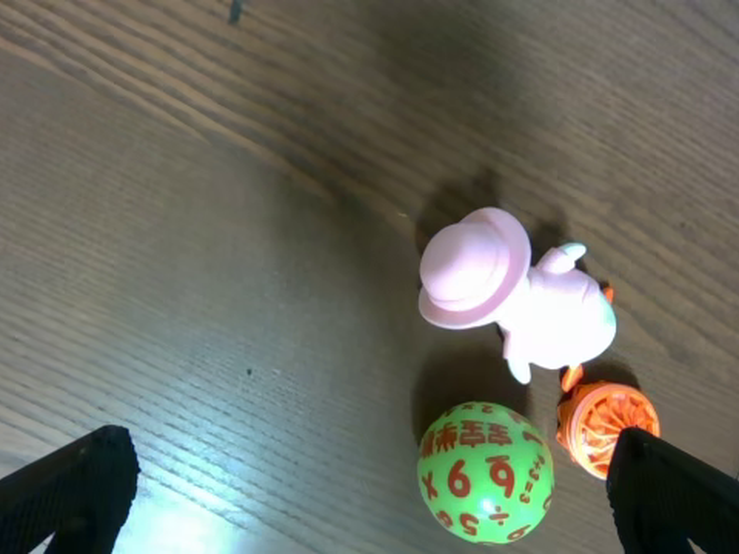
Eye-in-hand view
Which direction, right or left, do you sweep the pink toy to get it farther from the gripper, as the camera sees it?
=> Right
Turned upside down, would this picture show the pink toy on the gripper's right?
=> No
Would someone who claims the green numbered ball lies left of the image centre be mistaken?
=> Yes
If the robot's rightward approach in the camera view was meant to end in line with the green numbered ball, which error did it make, stopped short or overshot?
=> Stopped short
